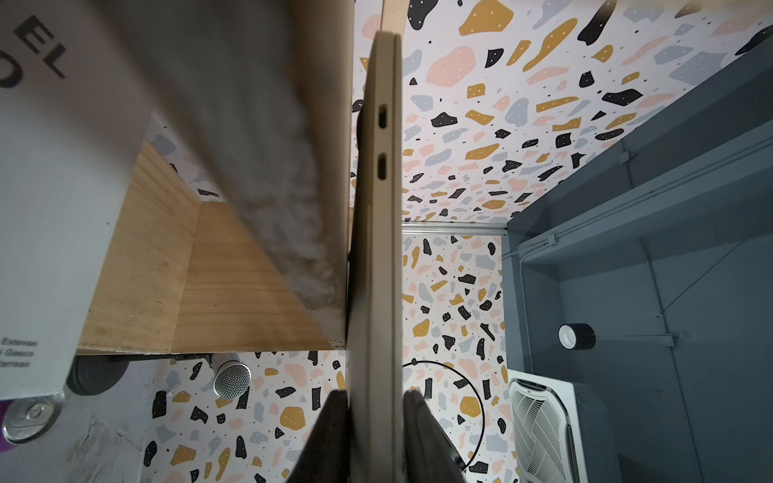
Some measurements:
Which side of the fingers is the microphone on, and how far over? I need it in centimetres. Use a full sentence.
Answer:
Centering the tool tip on the microphone calls for a sideways translation of 22.7 cm to the left.
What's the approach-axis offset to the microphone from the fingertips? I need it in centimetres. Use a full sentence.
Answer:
Depth-wise, along the approach, the microphone lies in front of the fingers by 22.8 cm.
